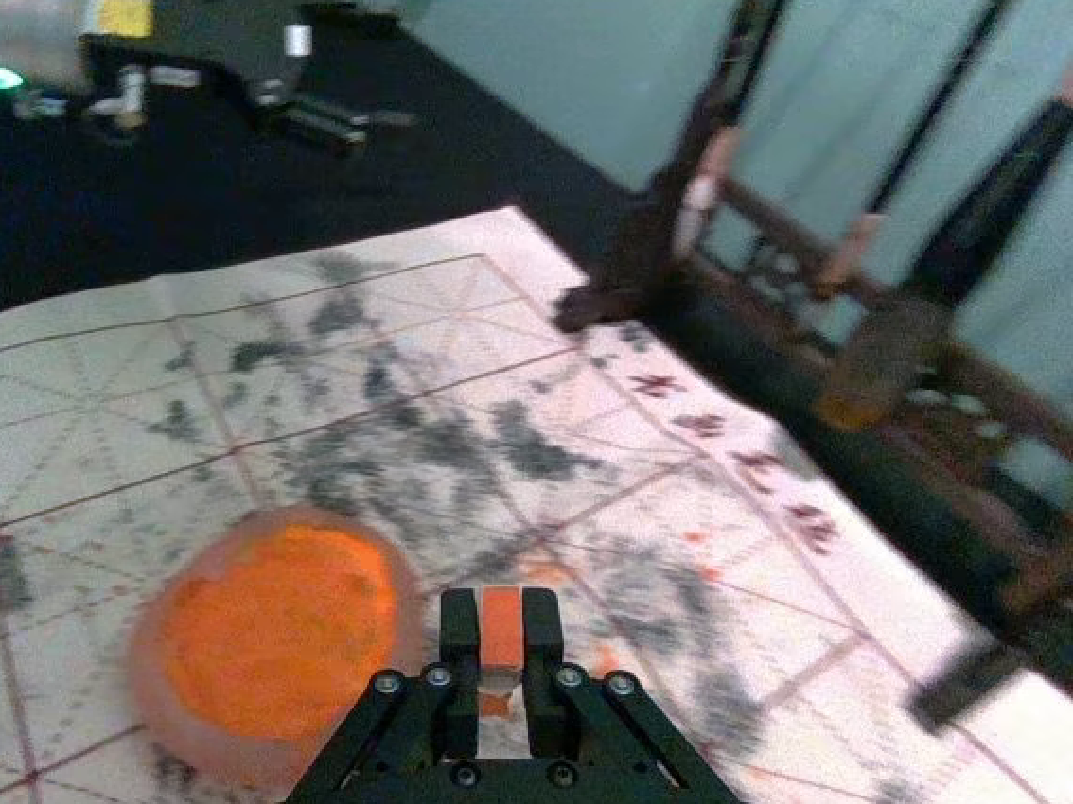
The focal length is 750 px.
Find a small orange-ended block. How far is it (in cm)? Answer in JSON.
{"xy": [502, 655], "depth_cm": 14.5}
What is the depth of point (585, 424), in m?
0.378
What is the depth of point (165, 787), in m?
0.228
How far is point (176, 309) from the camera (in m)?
0.397
